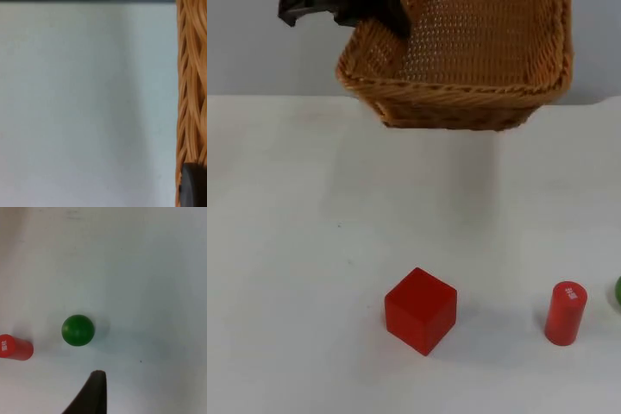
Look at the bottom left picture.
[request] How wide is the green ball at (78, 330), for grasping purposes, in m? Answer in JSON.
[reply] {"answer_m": 0.044}
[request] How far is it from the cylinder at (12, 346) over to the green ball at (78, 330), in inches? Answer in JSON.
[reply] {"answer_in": 3.2}
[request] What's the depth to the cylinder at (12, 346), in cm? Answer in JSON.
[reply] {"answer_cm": 31.9}
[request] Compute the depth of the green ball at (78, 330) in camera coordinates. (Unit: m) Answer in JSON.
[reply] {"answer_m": 0.342}
